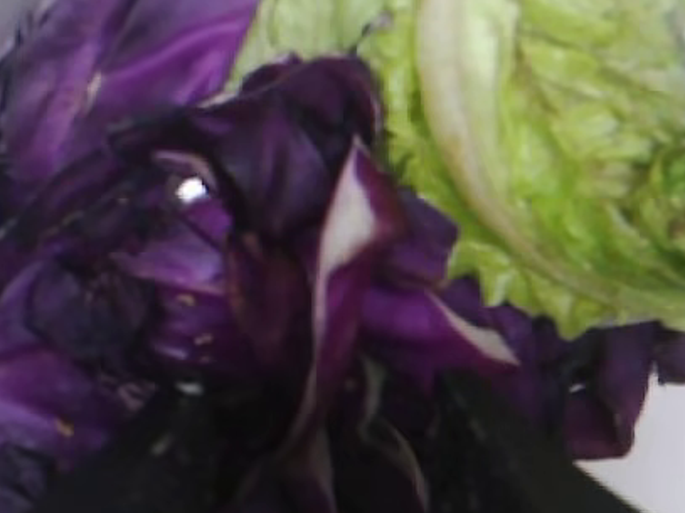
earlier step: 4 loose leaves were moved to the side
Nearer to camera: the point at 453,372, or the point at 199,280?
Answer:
The point at 453,372.
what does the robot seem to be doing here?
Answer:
it seems to be reaching for or handling leafy vegetables.
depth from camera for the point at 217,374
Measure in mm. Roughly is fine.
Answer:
About 143 mm.
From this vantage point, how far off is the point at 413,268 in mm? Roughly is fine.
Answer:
About 129 mm.
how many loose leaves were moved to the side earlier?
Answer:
4 leaves
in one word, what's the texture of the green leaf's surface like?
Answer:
wrinkled
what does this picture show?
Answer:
a close-up of crumpled purple leaves next to a pale green leafy vegetable, with dark gripper fingers at the bottom.
